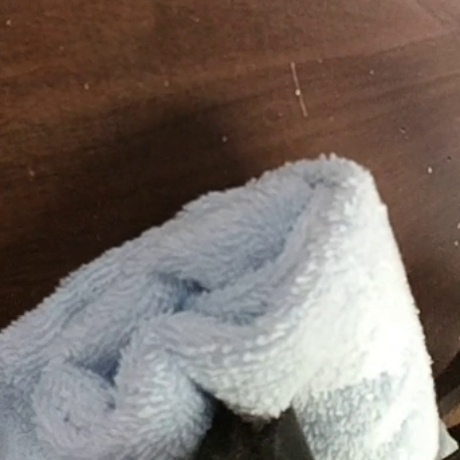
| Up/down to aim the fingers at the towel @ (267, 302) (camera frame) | up |
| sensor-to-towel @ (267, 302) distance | 3 in |
